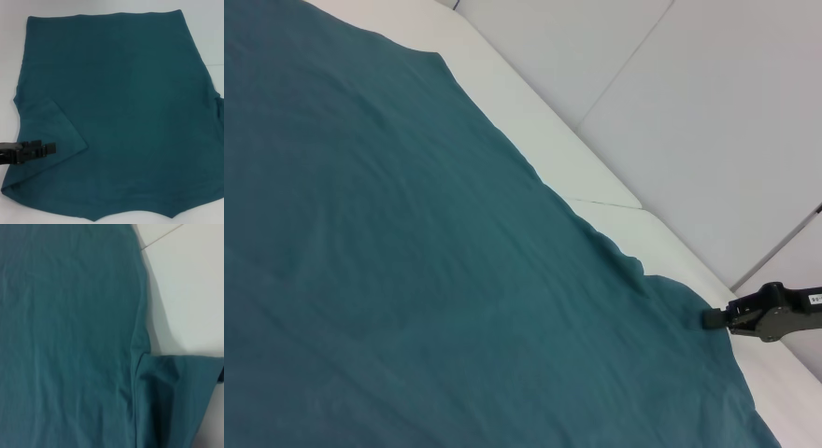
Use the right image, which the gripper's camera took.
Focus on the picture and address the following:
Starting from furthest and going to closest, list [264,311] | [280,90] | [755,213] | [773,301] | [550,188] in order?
1. [755,213]
2. [550,188]
3. [773,301]
4. [280,90]
5. [264,311]

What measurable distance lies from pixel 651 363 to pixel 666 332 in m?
0.069

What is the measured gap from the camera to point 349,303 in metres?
0.324

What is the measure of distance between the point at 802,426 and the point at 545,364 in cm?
36.4

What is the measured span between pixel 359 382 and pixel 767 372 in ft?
1.747

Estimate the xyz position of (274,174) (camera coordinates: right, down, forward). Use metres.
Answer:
(-0.158, -0.035, 0.374)

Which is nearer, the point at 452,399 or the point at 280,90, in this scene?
the point at 452,399

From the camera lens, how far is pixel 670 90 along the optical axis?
0.887 m

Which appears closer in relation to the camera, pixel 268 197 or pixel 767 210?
pixel 268 197

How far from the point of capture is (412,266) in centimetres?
38.8

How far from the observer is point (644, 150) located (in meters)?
0.912

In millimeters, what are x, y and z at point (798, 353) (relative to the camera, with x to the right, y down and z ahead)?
(383, 172, 782)

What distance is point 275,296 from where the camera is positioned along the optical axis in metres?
0.294

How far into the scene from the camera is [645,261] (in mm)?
697

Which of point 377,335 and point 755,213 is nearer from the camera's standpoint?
point 377,335

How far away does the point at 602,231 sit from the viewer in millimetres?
686

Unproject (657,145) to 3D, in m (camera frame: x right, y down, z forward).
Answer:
(0.223, -0.131, 0.899)

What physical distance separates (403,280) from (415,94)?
1.056ft

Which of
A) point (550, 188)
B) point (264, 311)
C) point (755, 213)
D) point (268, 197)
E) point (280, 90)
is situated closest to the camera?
point (264, 311)

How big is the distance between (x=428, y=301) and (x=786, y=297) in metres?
0.390

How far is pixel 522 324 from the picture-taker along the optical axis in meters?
0.418

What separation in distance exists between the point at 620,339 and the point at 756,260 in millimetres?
407

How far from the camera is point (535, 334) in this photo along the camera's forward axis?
41.8 cm
